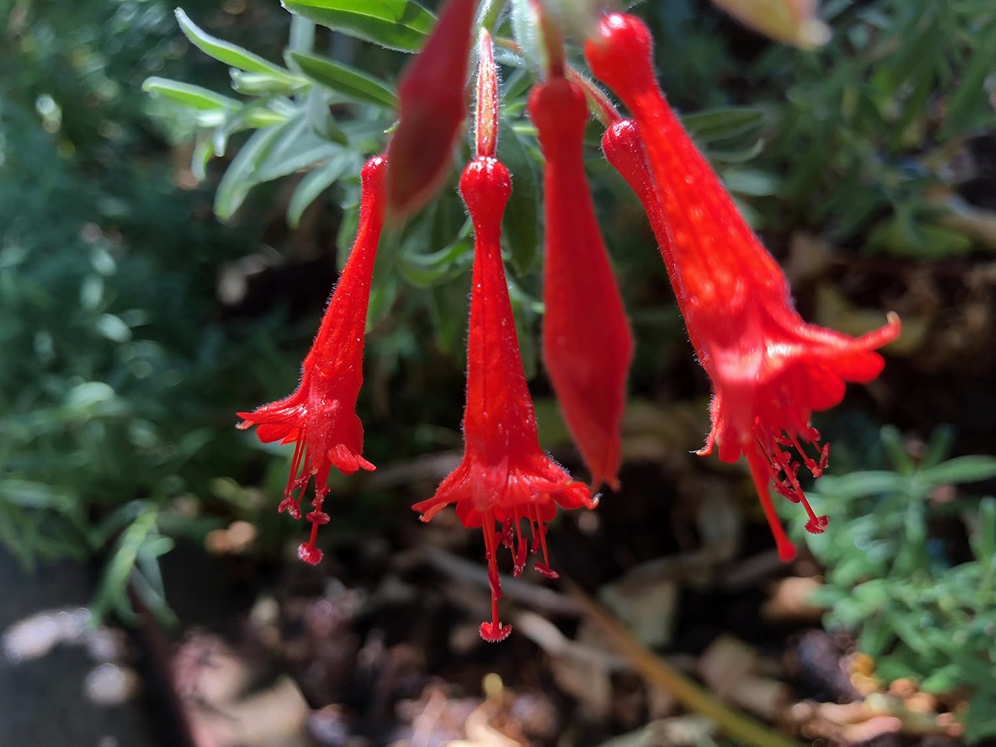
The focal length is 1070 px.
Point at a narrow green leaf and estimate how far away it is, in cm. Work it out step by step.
Pixel: (520, 199)
Endpoints: (502, 117), (526, 271)
Span in pixels = √((526 − 502)² + (271 − 117)²) = 156 px
True span ≈ 1.3 cm
Distance from the camera = focal length × true span / span in pixels = 1070 × 1.3 / 156 = 8.9 cm
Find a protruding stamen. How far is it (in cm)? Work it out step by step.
Pixel: (495, 583)
Endpoints: (489, 512), (495, 643)
Span in pixels = √((495 − 489)² + (643 − 512)²) = 131 px
True span ≈ 1.1 cm
Distance from the camera = focal length × true span / span in pixels = 1070 × 1.1 / 131 = 9.0 cm
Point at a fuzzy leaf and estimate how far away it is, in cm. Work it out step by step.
Pixel: (228, 51)
Endpoints: (176, 21), (294, 82)
Span in pixels = √((294 − 176)² + (82 − 21)²) = 133 px
True span ≈ 1.2 cm
Distance from the camera = focal length × true span / span in pixels = 1070 × 1.2 / 133 = 9.7 cm
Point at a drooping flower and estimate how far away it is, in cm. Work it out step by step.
Pixel: (497, 384)
Endpoints: (482, 31), (507, 633)
Span in pixels = √((507 − 482)² + (633 − 31)²) = 603 px
True span ≈ 4.5 cm
Distance from the camera = focal length × true span / span in pixels = 1070 × 4.5 / 603 = 8.0 cm
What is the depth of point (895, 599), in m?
0.118
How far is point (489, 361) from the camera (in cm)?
8.0
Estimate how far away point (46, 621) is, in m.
0.135
